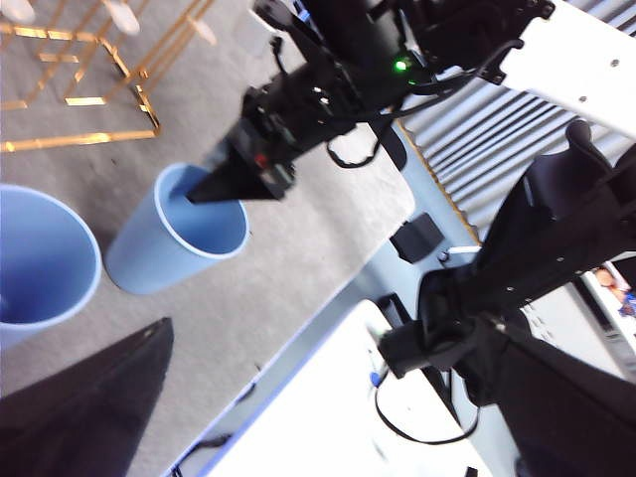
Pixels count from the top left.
**Question:** Lateral shift needed to align the end effector with the blue cup at (173, 238)?
1: right 4.2 inches
2: left 4.2 inches
**Answer:** 2: left 4.2 inches

**Question:** Along the tool's pointing axis, how far past the tip is the blue cup at (173, 238)?
1: 7.3 inches
2: 14.7 inches
**Answer:** 1: 7.3 inches

